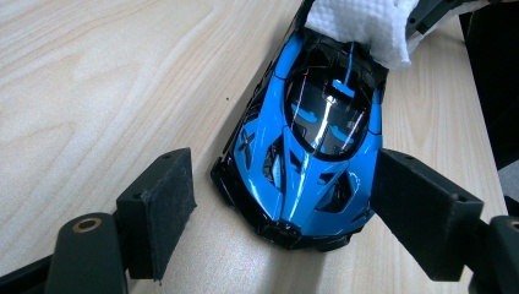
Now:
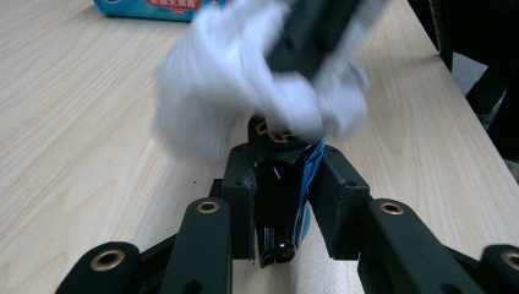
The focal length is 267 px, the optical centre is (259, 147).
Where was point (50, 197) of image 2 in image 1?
[58, 55]
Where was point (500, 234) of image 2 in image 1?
hidden
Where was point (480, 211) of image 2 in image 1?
hidden
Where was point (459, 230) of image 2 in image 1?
hidden
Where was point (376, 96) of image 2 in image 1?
[411, 82]
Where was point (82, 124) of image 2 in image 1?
out of view
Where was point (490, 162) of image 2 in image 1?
[489, 178]
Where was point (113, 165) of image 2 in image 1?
[138, 47]
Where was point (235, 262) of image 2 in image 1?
hidden
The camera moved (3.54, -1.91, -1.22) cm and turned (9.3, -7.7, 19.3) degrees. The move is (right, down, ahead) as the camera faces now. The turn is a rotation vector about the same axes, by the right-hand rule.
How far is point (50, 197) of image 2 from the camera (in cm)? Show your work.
In image 1: (58, 55)
Lens distortion: small
Without the rotation = (58, 55) rotated by (-9.3, 7.7, -19.3) degrees = (103, 164)
Disparity in x = 103 - 50 = 53 px
Pixels from centre = 103 - 259 = -156 px
Depth = (focal length * move right - pixels from centre * move ahead) / disparity = (267 * 3.54 - (-156) * (-1.22)) / 53 = (945.18 - 190.32) / 53 = 754.86 / 53 = 14.2 cm
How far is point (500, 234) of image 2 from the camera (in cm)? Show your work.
In image 1: hidden, so can't triangulate
Estimated depth ≈ 13.5 cm
